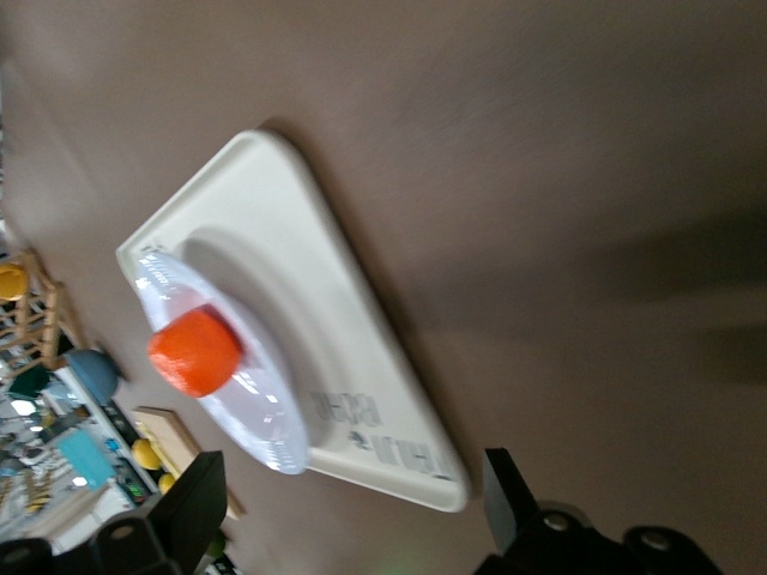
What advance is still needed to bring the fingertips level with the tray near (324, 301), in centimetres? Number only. 13.4
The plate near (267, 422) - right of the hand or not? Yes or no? No.
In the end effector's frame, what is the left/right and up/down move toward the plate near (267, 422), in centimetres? left 9.4 and down 8.9
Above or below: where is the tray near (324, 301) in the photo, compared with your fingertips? Above.
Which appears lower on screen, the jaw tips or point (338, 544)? Point (338, 544).
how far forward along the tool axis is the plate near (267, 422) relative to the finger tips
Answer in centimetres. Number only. 24.6
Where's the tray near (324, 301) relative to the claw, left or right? left
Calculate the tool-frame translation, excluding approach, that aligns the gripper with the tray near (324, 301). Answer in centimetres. left 2.7 and up 3.7
